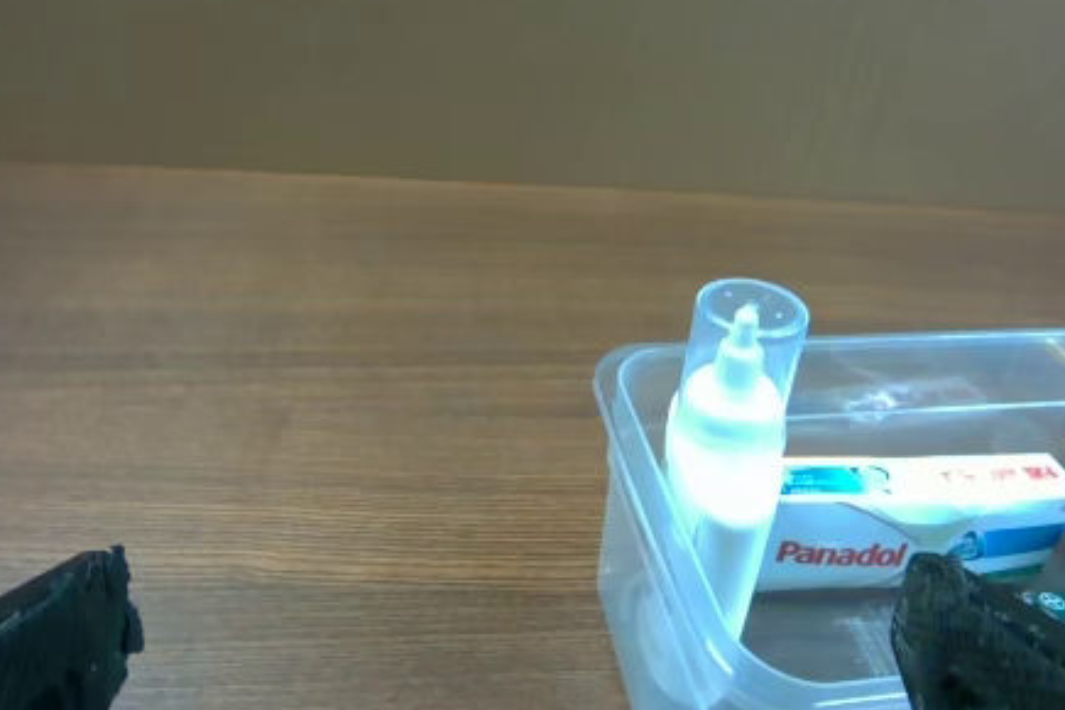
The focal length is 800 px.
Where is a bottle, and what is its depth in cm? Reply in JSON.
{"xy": [725, 434], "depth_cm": 21.5}
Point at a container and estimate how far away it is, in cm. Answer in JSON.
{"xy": [926, 392], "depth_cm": 31.3}
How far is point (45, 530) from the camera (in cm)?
30.7
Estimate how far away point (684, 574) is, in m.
0.191
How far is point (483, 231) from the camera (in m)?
0.545
